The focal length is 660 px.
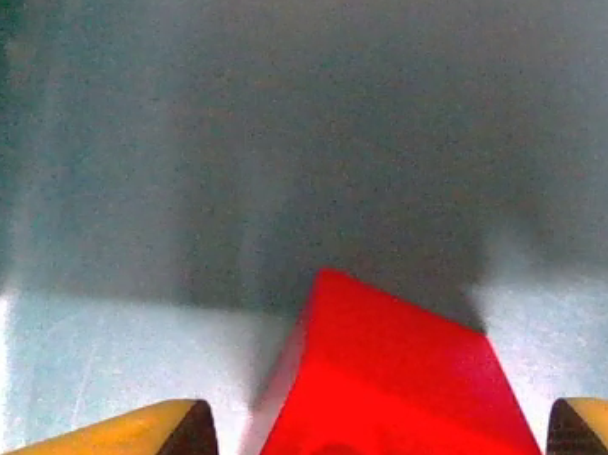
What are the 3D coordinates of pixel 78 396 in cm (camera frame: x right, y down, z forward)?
(-3.9, 2.9, 12.2)

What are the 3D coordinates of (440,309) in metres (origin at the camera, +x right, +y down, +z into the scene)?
(0.024, 0.014, 0.113)

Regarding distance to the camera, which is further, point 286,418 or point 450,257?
point 450,257

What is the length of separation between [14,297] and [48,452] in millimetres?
47

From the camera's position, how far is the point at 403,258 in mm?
111

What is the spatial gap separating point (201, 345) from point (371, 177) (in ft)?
0.136

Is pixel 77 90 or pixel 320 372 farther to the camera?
pixel 77 90

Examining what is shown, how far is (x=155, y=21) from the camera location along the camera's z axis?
10.4 cm

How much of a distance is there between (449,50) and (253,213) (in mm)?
41

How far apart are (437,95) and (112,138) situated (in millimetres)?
52

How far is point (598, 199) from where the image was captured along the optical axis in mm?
105

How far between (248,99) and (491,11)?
0.041m

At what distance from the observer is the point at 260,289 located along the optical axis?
115mm

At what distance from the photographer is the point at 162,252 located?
114mm

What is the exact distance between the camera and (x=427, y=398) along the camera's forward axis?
3.22 inches

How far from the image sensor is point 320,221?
0.111 m

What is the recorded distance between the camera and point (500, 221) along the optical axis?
0.108m

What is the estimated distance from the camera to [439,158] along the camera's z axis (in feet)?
0.349

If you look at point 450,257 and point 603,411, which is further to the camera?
point 450,257

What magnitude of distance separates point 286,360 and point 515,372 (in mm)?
43

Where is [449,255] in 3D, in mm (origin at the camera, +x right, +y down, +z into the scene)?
(25, 5, 110)
